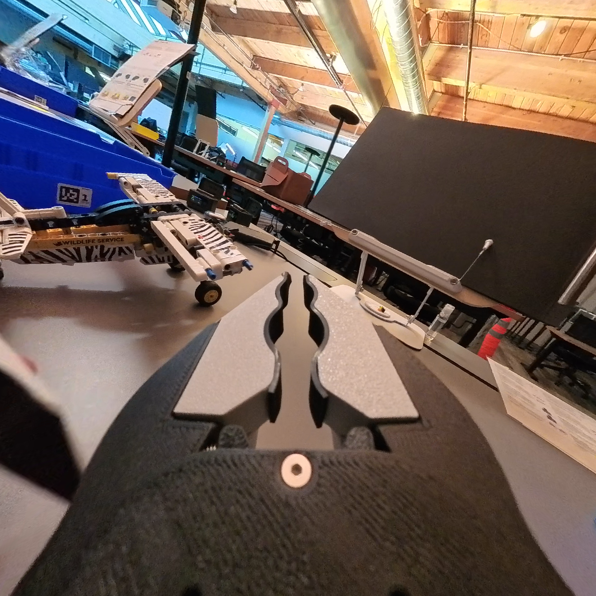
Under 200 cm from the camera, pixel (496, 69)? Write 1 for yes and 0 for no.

0

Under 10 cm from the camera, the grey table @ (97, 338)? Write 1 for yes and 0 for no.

0

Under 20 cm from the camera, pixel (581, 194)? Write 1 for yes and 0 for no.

0

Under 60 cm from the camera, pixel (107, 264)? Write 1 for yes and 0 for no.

1

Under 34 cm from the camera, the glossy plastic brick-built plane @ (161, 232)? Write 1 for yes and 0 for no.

1

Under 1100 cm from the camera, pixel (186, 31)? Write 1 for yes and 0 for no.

1

